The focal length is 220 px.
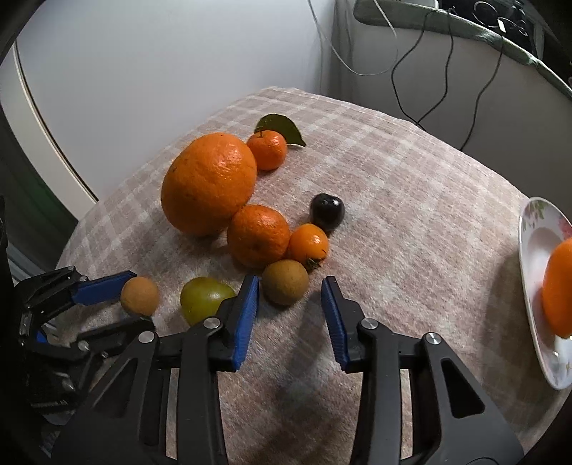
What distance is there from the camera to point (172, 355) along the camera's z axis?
61 millimetres

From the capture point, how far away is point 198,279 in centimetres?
11.3

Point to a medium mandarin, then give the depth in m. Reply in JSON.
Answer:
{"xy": [257, 235], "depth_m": 0.120}

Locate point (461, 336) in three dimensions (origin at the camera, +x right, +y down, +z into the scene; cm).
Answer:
(10.8, 6.9, 9.1)

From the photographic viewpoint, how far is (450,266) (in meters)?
0.120

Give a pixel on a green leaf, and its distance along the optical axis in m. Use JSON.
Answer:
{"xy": [282, 126], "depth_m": 0.192}

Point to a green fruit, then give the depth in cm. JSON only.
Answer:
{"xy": [203, 298], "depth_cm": 10.1}

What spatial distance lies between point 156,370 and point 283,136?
20.2 cm

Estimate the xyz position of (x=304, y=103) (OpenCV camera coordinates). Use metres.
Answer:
(0.024, -0.168, 0.270)

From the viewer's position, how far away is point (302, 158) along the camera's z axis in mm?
199

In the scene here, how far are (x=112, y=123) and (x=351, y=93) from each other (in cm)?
55.6

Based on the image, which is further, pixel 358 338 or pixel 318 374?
pixel 318 374

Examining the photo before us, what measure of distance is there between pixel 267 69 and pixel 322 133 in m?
0.237

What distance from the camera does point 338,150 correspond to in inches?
7.89

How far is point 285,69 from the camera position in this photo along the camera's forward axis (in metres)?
0.363

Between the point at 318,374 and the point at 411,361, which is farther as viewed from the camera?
the point at 318,374

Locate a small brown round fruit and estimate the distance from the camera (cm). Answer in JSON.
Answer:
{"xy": [285, 282], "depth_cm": 11.3}

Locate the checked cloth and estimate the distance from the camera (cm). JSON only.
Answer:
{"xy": [410, 222], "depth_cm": 14.5}

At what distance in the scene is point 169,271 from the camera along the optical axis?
14.1cm

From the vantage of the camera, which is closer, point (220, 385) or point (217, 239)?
point (220, 385)

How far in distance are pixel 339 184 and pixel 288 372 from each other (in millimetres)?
141

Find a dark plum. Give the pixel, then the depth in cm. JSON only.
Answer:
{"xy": [327, 211], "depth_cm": 14.2}

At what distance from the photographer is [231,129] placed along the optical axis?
24.9 centimetres
